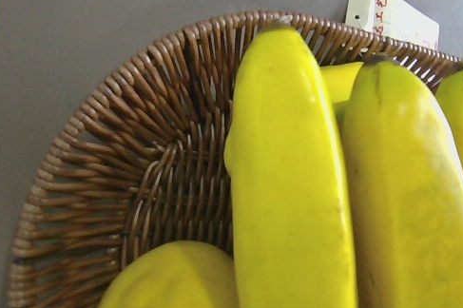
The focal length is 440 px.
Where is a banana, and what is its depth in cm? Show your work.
Position in the image: (293, 233)
Edge pixels: (232, 198), (346, 187)
Apparent size = sqrt((346 - 232)^2 + (198 - 187)^2) = 115 px
True size: about 3.6 cm
Depth = focal length * true size / apparent size = 440 * 3.6 / 115 = 13.8 cm
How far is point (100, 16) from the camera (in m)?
0.210
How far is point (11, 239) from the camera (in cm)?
19.7
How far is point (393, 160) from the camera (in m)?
0.146
